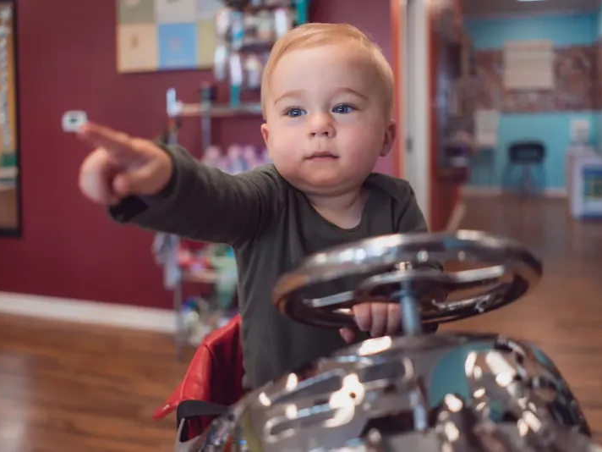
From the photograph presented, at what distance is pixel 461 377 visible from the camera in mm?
666

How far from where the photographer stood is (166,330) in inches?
151

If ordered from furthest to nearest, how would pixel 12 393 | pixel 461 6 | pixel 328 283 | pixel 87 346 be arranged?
pixel 461 6
pixel 87 346
pixel 12 393
pixel 328 283

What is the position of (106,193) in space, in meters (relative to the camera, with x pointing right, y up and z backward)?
(-0.19, 0.03, -0.65)

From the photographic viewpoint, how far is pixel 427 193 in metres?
4.90

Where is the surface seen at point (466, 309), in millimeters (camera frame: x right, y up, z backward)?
(222, -112, -917)

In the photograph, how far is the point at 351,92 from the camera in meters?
0.96

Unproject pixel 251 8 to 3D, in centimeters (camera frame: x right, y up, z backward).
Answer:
(-23, 102, -318)

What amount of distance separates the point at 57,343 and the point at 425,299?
3.18 m

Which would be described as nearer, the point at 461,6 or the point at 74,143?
the point at 74,143

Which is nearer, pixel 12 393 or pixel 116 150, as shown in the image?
pixel 116 150

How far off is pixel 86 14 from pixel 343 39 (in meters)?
3.31

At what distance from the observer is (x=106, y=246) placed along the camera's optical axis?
3.98 meters

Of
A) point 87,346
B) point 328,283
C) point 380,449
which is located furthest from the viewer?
point 87,346

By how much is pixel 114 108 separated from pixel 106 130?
3.43 meters

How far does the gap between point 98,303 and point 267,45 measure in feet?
6.19

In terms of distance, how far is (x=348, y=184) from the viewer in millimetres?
1023

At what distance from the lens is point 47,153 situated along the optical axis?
4117 millimetres

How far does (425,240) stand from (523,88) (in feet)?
38.8

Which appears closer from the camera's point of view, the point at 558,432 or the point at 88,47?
the point at 558,432

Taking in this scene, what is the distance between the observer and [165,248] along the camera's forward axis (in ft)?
11.5

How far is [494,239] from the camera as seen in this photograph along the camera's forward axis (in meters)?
0.66

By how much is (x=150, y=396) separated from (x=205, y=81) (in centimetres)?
168
